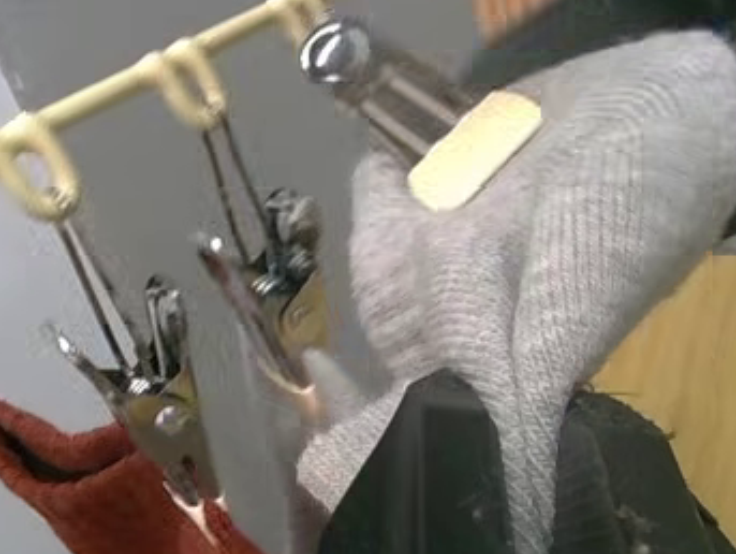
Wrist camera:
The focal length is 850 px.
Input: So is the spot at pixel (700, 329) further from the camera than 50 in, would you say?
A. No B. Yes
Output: A
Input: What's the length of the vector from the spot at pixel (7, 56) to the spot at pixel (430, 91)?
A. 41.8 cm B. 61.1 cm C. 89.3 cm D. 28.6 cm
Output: C
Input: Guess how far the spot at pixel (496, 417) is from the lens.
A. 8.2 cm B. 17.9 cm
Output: A
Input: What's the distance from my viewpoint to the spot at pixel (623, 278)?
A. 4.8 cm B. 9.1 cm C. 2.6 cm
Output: B
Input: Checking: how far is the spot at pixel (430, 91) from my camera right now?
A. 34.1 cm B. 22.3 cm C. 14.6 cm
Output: C
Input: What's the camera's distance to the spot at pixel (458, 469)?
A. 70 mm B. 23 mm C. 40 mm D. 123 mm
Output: A
